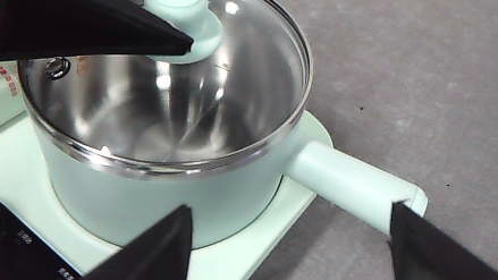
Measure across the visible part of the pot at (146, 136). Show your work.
True size ≈ 15.4 cm
Edges: (72, 214), (308, 93)
Apparent size = √((308 − 72)² + (214 − 93)²) = 265 px
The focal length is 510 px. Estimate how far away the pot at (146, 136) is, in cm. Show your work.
Distance from the camera = focal length × true size ÷ apparent size = 510 × 15.4 ÷ 265 = 29.6 cm
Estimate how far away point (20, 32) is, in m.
0.206
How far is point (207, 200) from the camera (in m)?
0.266
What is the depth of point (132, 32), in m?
0.226
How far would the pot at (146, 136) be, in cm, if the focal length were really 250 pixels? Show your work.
Distance from the camera = focal length × true size ÷ apparent size = 250 × 15.4 ÷ 265 = 14.5 cm
